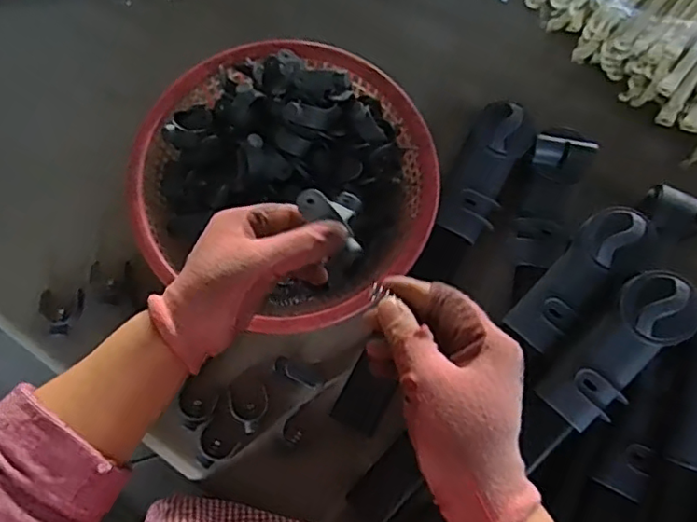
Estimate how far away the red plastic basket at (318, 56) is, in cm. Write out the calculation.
Endpoints: (126, 186), (439, 186)
Real size ≈ 32.5 cm
Size in pixels = 439 - 126 = 313 px
Focal length ≈ 570 px
Depth = focal length · real size / size in pixels = 570 · 32.5 / 313 = 59.2 cm
